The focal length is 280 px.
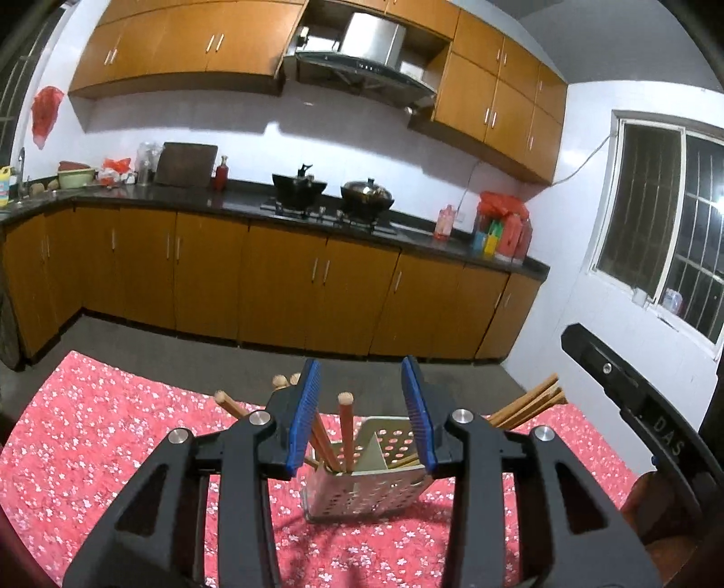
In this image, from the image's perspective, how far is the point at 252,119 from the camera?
1.429 meters

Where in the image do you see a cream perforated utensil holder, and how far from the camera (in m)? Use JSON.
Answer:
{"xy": [362, 493], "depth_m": 0.219}

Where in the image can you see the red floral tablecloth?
(113, 430)

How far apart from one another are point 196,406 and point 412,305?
4.374ft

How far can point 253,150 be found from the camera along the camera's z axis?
4.963ft

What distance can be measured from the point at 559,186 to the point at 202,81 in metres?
2.518

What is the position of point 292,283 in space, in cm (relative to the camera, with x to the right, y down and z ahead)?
(-33.6, -5.0, 134.8)

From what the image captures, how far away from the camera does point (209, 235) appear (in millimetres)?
1151

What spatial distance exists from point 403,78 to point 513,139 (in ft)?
2.845

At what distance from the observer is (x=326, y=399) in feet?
4.238

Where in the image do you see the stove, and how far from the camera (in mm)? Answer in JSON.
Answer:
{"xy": [335, 213], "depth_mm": 1468}

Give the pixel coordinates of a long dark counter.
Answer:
(226,195)

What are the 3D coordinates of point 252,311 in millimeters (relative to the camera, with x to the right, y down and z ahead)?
(-557, 90, 1360)

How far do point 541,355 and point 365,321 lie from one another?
4.229 ft

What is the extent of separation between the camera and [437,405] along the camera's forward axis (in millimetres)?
90

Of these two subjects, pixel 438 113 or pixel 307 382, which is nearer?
pixel 307 382

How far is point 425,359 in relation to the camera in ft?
5.790

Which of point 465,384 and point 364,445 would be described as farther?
point 465,384

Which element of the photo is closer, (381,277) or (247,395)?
(247,395)

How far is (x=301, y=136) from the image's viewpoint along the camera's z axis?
1550 millimetres

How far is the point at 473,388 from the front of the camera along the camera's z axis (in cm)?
163.2
